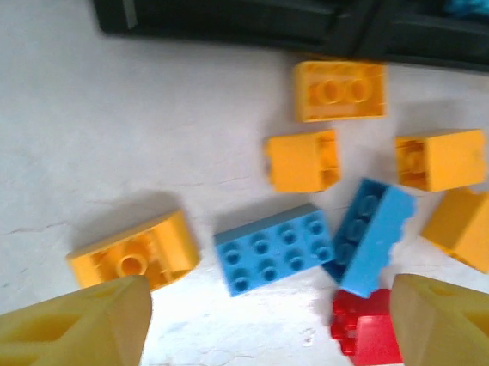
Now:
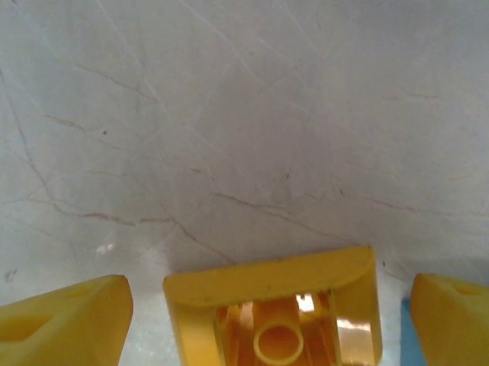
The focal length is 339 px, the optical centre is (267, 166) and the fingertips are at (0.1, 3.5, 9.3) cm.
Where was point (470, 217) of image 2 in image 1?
[234, 181]
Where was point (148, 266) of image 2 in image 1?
[57, 252]
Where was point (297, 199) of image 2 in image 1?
[136, 193]
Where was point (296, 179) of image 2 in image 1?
[132, 182]
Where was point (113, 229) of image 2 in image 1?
[30, 237]
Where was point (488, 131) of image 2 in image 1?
[229, 134]
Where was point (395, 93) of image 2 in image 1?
[171, 126]
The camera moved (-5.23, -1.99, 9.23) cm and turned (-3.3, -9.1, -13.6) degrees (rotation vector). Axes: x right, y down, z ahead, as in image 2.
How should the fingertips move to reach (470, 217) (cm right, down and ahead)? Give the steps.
Match in image 1: (234, 181)
Lens distortion: small
Corrected for the turn = (234, 181) rotated by (3.3, 9.1, 13.6) degrees = (287, 160)
Parallax in x = 287 - 470 = -183 px
Pixels from centre = 287 - 267 = 20 px
Depth = (focal length * move right - pixels from centre * move ahead) / parallax = (339 * (-5.23) - 20 * 9.23) / (-183) = (-1772.97 - 184.6) / (-183) = -1957.57 / (-183) = 10.7 cm
Right of the camera = (x - centre x) * depth / focal length = (470 - 267) * 10.7 / 339 = 6.4 cm
Down from the camera = (y - centre y) * depth / focal length = (217 - 166) * 10.7 / 339 = 1.6 cm
From the fingertips = (right, down, depth) - fingertips = (6.4, 1.6, 10.7) - (0.1, 3.5, 9.3) = (6.3, -1.9, 1.4) cm
Between the fingers? no
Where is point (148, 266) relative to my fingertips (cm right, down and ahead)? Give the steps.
Match in image 1: (57, 252)
Lens distortion: small
Corrected for the turn = (57, 252) rotated by (3.3, 9.1, 13.6) degrees = (116, 185)
Parallax in y = 185 - 266 = -81 px
Pixels from centre = 185 - 166 = 19 px
Depth = (focal length * move down - pixels from centre * move ahead) / parallax = (339 * (-1.99) - 19 * 9.23) / (-81) = (-674.61 - 175.37) / (-81) = -849.98 / (-81) = 10.5 cm
Right of the camera = (x - centre x) * depth / focal length = (148 - 267) * 10.5 / 339 = -3.7 cm
Down from the camera = (y - centre y) * depth / focal length = (266 - 166) * 10.5 / 339 = 3.1 cm
From the fingertips = (right, down, depth) - fingertips = (-3.7, 3.1, 10.5) - (0.1, 3.5, 9.3) = (-3.8, -0.4, 1.2) cm
Between the fingers? maybe
